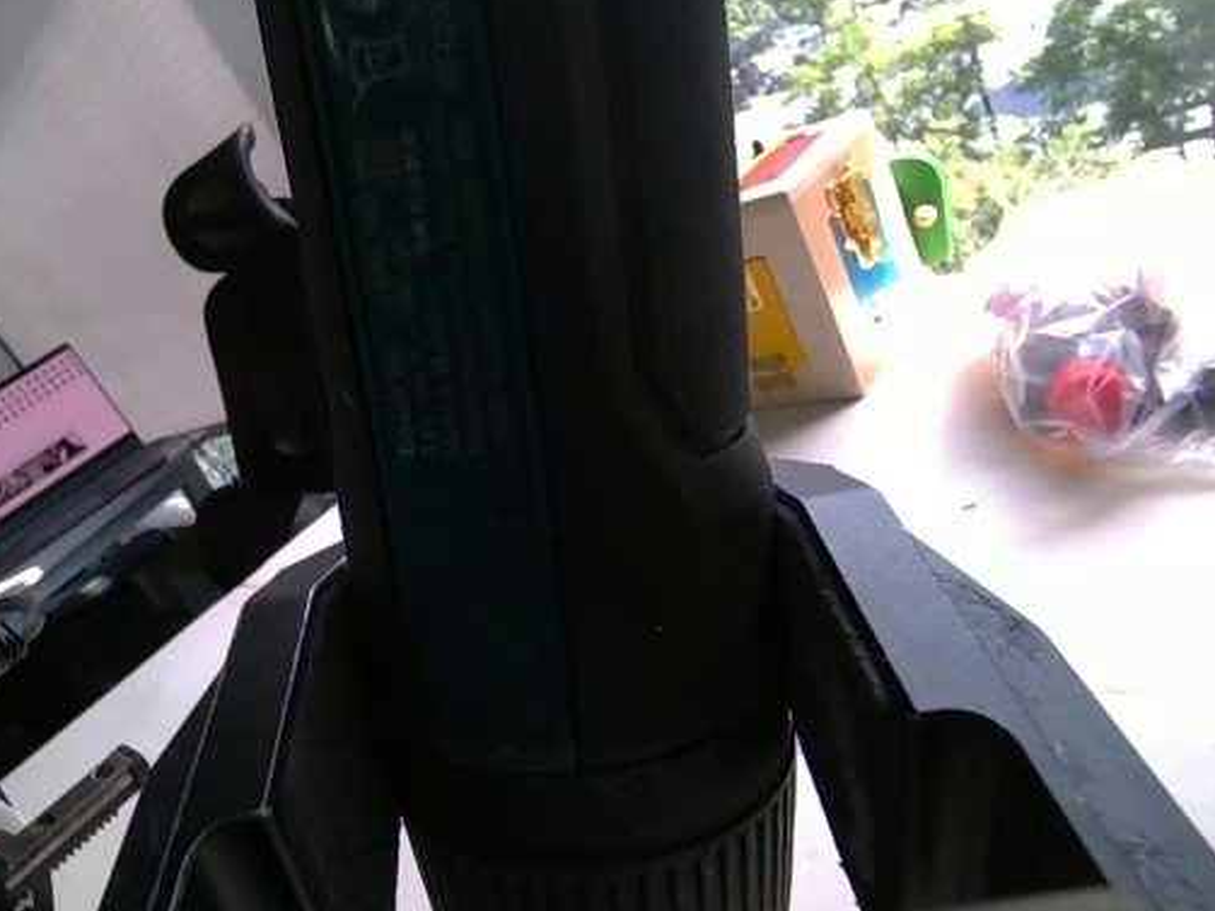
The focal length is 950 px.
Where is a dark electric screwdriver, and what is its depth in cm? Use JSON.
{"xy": [501, 78], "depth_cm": 6.2}
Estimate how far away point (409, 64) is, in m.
0.063
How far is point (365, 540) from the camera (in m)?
0.075
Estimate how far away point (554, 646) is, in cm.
7.4
